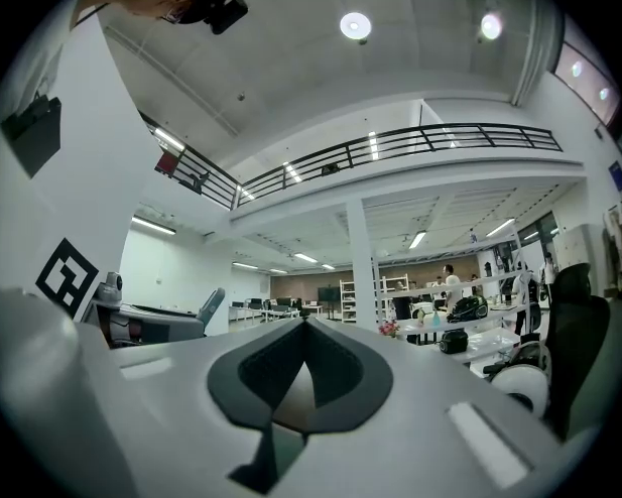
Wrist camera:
Of the two, the spot at column 255, row 281 and the spot at column 356, row 246, the farther is the spot at column 255, row 281.
Straight-line distance, the spot at column 360, row 119 to the spot at column 318, row 127: 1.33 meters.
The segment joining the spot at column 302, row 175 and the spot at column 356, row 246 has a length of 1.76 meters.
The distance from the camera to the spot at column 302, row 175 comes out to 2.67 meters.
Relative to the camera, the spot at column 318, row 127 sits at a depth of 4.08 meters.
